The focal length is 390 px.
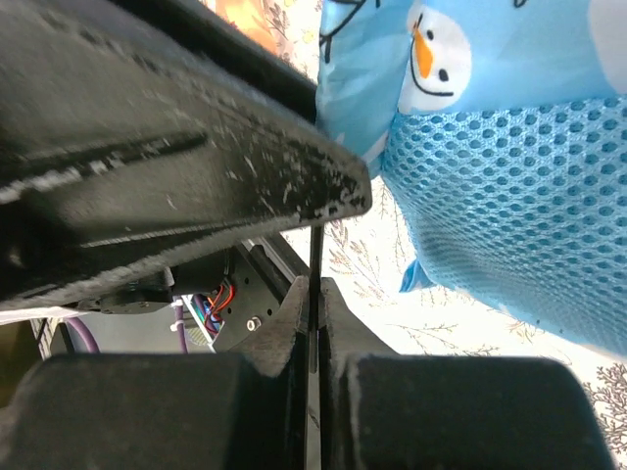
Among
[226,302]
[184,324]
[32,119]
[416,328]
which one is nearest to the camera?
[32,119]

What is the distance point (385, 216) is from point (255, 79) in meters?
0.21

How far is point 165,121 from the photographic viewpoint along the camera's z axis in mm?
67

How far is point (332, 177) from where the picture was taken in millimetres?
75

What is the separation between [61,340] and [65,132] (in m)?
0.74

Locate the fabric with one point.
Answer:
[509, 196]

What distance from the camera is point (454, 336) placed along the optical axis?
24.7 cm

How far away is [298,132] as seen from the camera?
70 millimetres

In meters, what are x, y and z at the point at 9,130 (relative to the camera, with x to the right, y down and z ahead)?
(-0.055, -0.019, 0.068)

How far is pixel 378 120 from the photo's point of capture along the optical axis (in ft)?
0.29

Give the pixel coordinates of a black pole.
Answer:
[315, 257]

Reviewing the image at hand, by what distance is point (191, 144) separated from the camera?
7.0 cm

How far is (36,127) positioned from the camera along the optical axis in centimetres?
6.7

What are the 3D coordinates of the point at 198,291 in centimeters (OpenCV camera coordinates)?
(-11.2, 4.9, 36.2)

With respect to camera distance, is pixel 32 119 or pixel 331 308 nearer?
pixel 32 119

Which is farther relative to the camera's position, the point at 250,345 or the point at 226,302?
the point at 226,302

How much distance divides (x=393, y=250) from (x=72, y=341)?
0.63 metres

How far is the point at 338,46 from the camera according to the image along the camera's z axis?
71mm

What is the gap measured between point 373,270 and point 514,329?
3.96 inches
